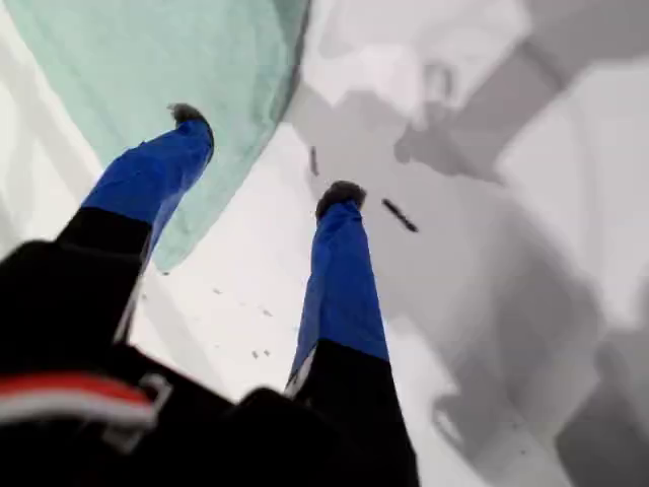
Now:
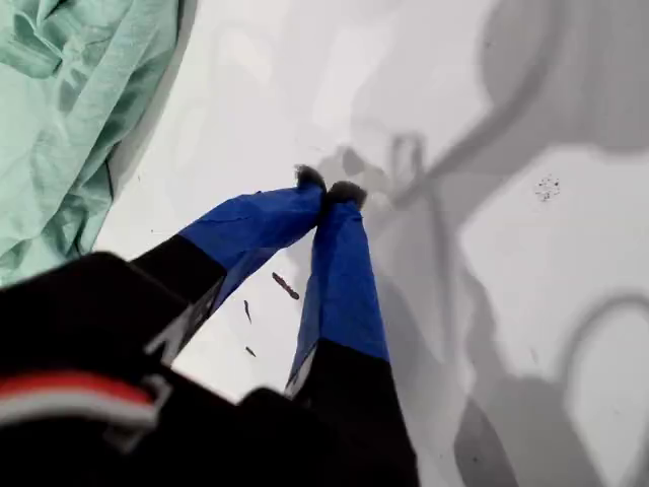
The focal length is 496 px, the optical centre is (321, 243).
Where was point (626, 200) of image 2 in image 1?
out of view
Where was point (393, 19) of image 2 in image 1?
out of view
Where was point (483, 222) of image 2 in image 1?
out of view
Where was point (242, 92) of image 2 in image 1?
out of view
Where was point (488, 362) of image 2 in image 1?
out of view
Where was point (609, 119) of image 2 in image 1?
out of view
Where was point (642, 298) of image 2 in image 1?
out of view
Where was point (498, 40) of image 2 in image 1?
out of view
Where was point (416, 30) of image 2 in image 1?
out of view
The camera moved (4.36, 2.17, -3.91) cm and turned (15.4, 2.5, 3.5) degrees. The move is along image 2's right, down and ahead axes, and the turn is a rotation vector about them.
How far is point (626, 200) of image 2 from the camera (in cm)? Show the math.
Same point in image 1: out of view, so can't triangulate
Depth by eye ≈ 14.2 cm
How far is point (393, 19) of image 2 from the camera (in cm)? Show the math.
Same point in image 1: out of view, so can't triangulate
Depth by eye ≈ 17.6 cm
